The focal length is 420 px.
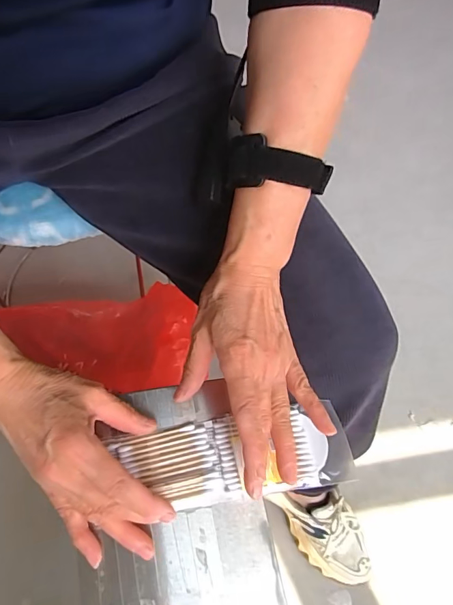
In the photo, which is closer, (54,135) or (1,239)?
(54,135)

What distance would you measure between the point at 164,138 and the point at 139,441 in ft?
0.842

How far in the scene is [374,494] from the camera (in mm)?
809

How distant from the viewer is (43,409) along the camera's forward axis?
0.268 meters

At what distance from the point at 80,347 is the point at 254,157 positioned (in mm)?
489

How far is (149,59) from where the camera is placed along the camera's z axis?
34.1cm

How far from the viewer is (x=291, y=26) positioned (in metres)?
0.265

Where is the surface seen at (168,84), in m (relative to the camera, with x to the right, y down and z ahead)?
(-0.051, -0.181, 0.356)

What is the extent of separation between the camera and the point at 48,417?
265 mm

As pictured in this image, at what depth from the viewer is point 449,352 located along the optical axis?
95.0 centimetres

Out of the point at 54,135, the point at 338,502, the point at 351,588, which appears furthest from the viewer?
the point at 351,588

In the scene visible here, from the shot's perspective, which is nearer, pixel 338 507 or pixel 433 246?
pixel 338 507

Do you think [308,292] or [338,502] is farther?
[338,502]

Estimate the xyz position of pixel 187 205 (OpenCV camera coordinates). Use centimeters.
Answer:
(-3.6, -8.3, 36.9)

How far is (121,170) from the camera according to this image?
0.372 meters

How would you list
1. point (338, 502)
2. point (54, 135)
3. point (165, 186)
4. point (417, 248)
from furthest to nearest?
point (417, 248) → point (338, 502) → point (165, 186) → point (54, 135)

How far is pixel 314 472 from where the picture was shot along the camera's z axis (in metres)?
0.330

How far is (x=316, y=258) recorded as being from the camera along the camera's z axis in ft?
1.208

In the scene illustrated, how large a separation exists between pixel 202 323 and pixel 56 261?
2.218ft

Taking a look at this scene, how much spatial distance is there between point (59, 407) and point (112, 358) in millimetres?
440

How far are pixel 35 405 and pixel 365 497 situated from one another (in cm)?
72.4

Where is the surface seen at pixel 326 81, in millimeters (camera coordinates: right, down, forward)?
(60, -136, 276)

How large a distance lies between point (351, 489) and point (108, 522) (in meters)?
0.654
